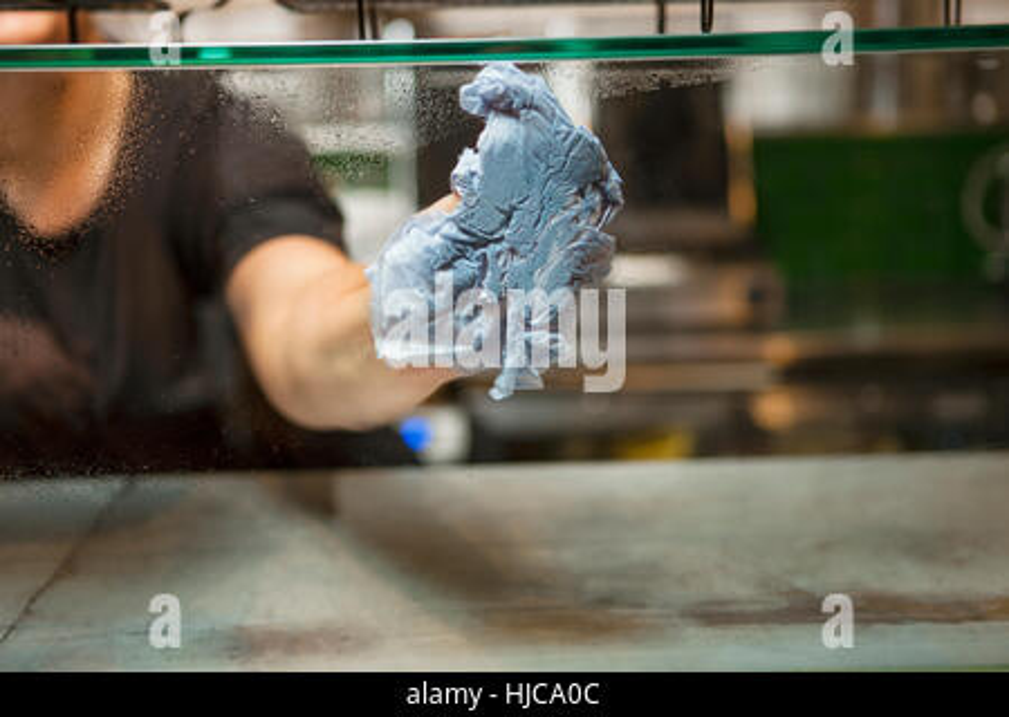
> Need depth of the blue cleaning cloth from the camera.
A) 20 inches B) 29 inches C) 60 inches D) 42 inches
D)
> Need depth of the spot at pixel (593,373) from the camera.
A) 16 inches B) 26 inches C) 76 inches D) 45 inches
D)
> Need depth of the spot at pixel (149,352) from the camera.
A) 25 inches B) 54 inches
B)
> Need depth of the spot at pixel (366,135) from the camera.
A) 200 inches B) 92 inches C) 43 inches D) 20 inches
C)
